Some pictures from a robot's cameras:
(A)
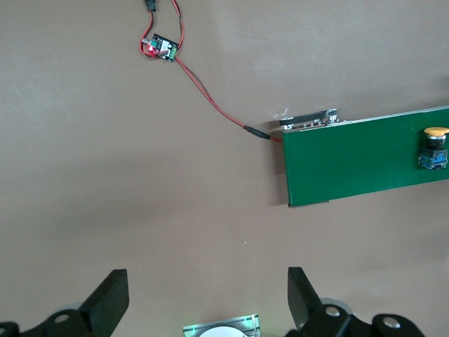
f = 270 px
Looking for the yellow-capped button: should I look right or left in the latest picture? Right.
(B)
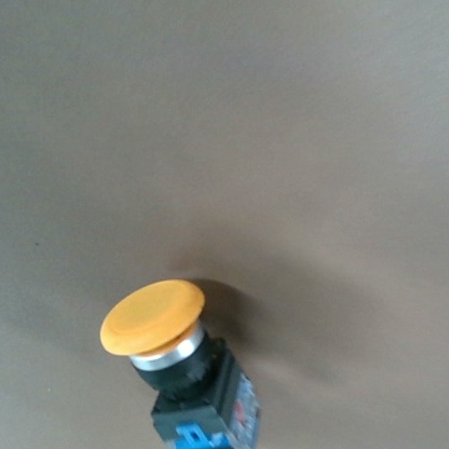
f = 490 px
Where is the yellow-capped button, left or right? Left.
